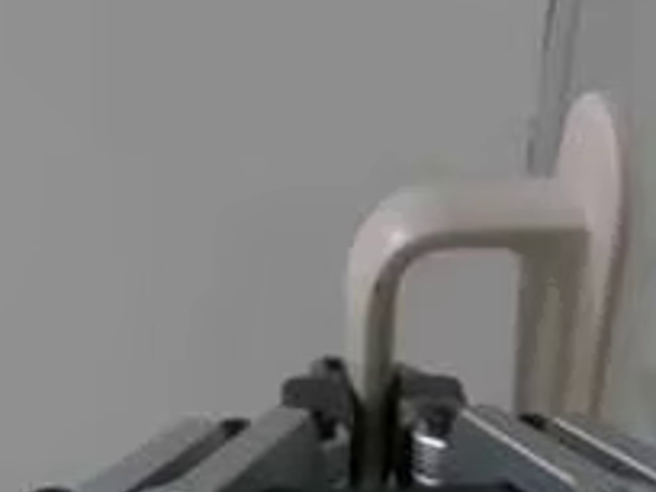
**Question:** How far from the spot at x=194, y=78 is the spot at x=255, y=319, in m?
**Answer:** 0.130 m.

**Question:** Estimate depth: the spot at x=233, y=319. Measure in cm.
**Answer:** 56.1 cm.

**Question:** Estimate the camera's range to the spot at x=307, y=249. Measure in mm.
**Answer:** 549 mm.

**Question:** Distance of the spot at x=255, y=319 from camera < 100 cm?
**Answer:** Yes.

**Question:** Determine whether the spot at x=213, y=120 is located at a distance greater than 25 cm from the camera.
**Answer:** Yes.

